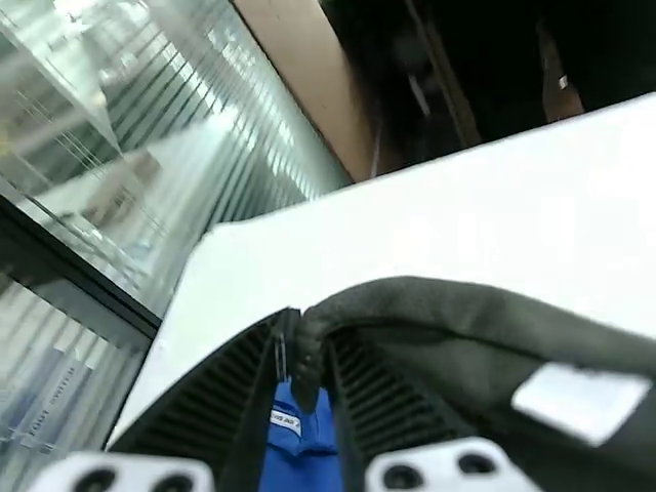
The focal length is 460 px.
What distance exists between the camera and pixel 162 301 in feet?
3.015

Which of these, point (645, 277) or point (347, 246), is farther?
point (347, 246)

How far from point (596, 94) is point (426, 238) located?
1072 millimetres

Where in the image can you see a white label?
(579, 403)

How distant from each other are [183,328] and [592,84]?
4.057ft

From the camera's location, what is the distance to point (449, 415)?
0.087 meters

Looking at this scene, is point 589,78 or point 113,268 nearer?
point 113,268

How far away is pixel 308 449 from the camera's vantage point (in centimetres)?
39.8

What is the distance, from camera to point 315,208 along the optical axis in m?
0.643

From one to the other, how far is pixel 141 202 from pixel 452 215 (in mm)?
681

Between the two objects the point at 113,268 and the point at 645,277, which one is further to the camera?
the point at 113,268

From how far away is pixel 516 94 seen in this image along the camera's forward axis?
1.397 m

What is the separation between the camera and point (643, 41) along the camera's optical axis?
111.0cm

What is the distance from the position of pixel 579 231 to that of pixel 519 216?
0.058 m

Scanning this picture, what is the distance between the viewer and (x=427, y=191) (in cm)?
55.2

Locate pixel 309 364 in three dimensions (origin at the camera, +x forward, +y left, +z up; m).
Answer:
(0.118, 0.005, -0.030)

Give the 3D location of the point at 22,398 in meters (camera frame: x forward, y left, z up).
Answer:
(0.659, 0.434, -0.216)

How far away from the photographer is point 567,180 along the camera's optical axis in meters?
0.461
